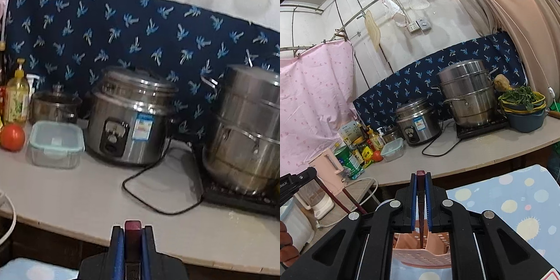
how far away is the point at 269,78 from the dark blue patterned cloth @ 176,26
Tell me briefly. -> Looks like 43.0 cm.
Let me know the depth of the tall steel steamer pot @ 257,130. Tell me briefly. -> I'd say 64.4 cm.
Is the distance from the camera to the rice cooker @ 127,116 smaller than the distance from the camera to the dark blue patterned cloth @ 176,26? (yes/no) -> yes
